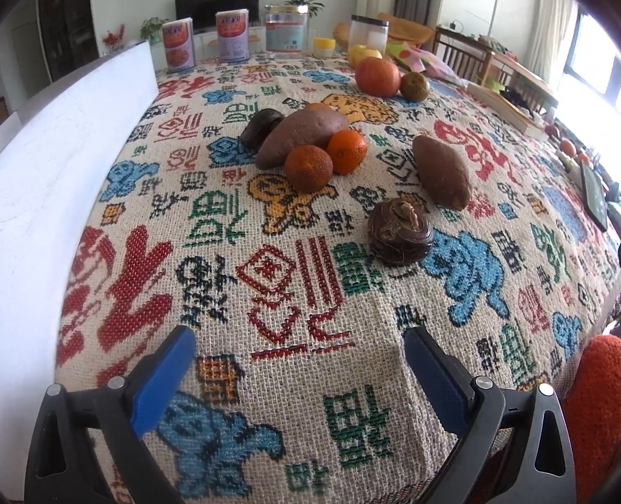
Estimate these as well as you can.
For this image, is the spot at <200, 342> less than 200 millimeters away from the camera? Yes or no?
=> yes
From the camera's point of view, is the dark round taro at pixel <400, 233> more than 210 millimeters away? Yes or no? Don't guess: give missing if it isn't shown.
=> no
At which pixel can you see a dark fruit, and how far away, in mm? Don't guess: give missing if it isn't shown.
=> <261, 123>, 176 millimeters
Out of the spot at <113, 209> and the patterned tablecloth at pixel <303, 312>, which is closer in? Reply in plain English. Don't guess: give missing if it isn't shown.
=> Between the spot at <113, 209> and the patterned tablecloth at pixel <303, 312>, the one closer to the camera is the patterned tablecloth at pixel <303, 312>.
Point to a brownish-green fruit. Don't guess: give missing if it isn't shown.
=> <415, 85>
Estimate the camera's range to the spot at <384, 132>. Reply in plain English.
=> The distance between the lens and the spot at <384, 132> is 239 millimeters.
